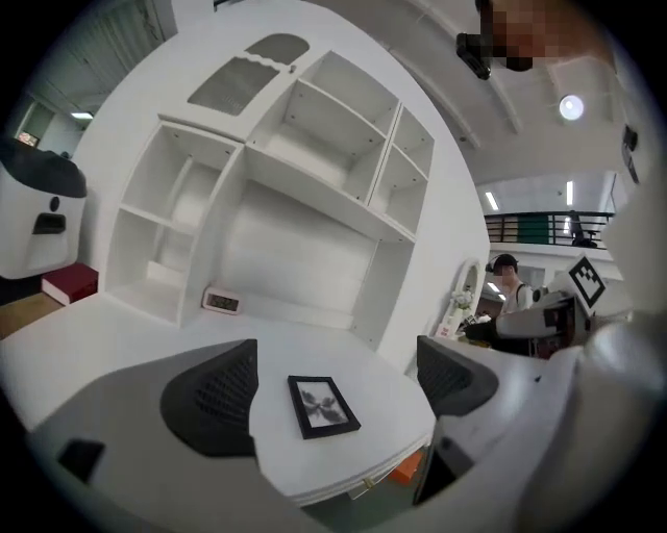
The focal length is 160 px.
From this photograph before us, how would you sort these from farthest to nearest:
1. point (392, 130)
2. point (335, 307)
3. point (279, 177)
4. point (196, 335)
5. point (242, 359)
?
point (335, 307) → point (392, 130) → point (279, 177) → point (196, 335) → point (242, 359)

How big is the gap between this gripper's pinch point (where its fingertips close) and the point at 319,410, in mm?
263

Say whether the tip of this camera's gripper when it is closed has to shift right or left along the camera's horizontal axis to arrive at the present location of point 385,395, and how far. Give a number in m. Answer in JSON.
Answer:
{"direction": "right", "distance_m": 0.126}

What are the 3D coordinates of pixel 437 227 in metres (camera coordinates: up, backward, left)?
(0.283, -1.043, -0.761)

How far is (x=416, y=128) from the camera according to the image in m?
0.604

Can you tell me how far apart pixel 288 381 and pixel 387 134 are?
85.1 centimetres

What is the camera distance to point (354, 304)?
839 millimetres

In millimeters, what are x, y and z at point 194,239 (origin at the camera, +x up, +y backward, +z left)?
(57, -283, 318)

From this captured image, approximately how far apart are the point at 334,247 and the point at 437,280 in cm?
91.2

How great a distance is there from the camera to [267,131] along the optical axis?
0.411 m

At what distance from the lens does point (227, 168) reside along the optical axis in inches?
11.59

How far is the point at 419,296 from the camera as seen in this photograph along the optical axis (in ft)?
3.394

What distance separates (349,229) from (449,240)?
3.140ft

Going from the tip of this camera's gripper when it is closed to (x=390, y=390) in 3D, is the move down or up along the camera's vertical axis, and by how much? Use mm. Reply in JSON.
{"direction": "down", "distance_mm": 308}

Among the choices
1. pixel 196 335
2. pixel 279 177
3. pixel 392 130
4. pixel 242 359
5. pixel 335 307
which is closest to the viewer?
pixel 242 359

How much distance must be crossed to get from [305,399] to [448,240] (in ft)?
4.634

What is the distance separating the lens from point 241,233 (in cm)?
58.6

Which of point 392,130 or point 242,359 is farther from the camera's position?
point 392,130

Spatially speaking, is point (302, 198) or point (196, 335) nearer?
point (196, 335)

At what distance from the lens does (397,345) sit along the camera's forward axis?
1.007m

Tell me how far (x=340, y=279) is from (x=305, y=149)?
632 mm

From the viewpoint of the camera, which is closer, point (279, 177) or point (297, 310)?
point (279, 177)

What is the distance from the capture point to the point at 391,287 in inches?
25.92

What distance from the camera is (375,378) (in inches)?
16.44

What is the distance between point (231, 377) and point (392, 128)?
0.795m

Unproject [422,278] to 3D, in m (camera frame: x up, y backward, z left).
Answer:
(-0.094, -1.022, -0.612)

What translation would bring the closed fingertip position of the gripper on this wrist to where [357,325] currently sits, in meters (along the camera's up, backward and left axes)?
(-0.250, -0.648, -0.106)
